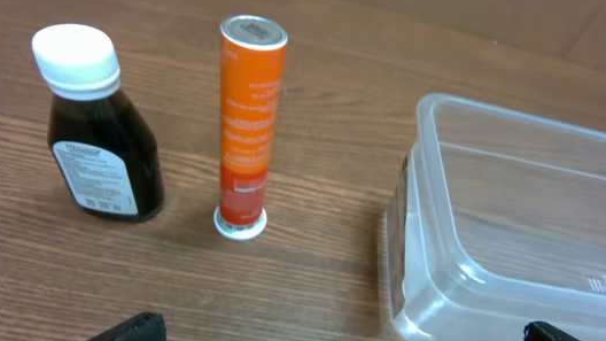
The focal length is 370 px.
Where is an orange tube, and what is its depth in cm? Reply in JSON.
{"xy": [255, 39], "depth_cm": 14.9}
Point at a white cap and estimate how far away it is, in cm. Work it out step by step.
Location: (74, 52)
Endpoints: (66, 24), (88, 100)
Apparent size = √((88 − 66)² + (100 − 24)²) = 79 px
True size ≈ 3.5 cm
Distance = focal length × true size ÷ apparent size = 370 × 3.5 ÷ 79 = 16.4 cm
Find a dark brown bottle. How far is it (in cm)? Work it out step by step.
Location: (102, 144)
Endpoints: (49, 26), (136, 220)
Apparent size = √((136 − 49)² + (220 − 26)²) = 213 px
True size ≈ 11.0 cm
Distance = focal length × true size ÷ apparent size = 370 × 11.0 ÷ 213 = 19.1 cm
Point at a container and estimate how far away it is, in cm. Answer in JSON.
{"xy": [545, 221], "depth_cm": 33.0}
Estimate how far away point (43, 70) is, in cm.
15.7
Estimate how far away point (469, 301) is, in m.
0.163
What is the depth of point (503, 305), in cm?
16.7
